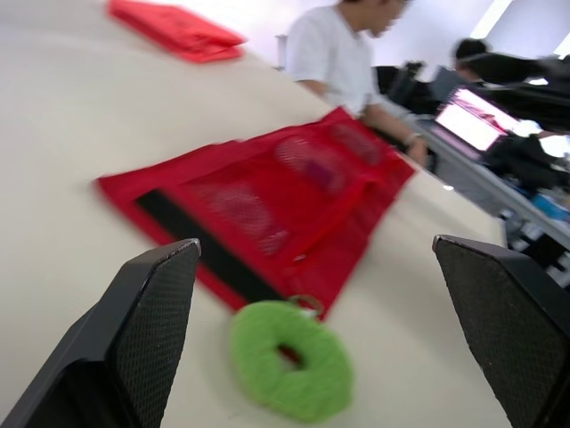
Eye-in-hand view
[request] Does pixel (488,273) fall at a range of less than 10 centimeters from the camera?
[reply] Yep.
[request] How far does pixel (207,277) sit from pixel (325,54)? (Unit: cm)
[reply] I get 93.5 centimeters.
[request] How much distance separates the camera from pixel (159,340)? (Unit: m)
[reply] Somewhere near 0.072 meters.
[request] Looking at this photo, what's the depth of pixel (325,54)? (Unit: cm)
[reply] About 99.7 centimeters.
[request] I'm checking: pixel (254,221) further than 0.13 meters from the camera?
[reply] Yep.
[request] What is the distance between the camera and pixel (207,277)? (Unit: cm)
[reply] Maybe 22.0 centimeters.
